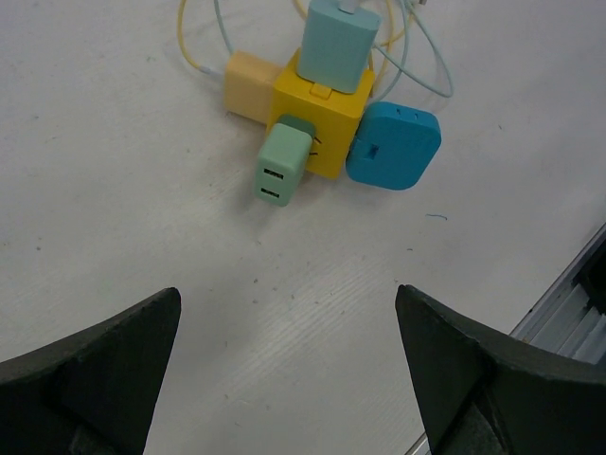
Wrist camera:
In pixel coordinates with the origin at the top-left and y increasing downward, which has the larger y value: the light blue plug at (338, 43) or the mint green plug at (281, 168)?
the mint green plug
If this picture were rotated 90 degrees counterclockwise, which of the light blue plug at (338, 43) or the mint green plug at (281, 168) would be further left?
the light blue plug
